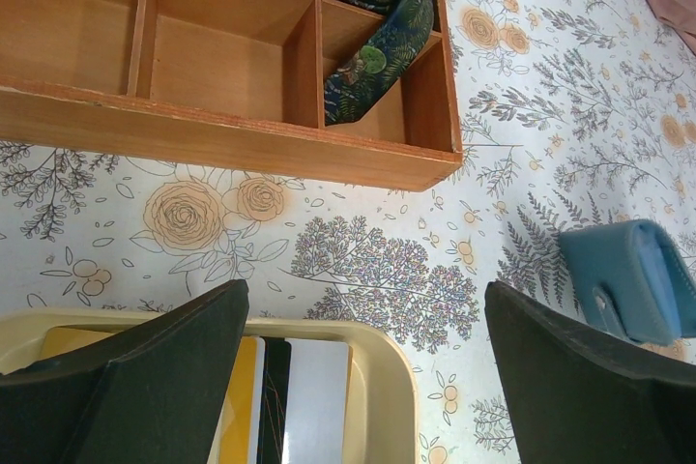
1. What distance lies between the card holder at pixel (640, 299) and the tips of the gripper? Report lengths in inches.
7.0 inches
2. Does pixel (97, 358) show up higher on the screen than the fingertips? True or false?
False
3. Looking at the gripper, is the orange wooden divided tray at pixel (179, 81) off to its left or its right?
Left
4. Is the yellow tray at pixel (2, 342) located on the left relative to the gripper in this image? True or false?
True
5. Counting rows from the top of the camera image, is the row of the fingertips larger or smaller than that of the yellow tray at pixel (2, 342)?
Smaller
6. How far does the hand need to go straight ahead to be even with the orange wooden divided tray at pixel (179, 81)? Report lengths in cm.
13.2 centimeters
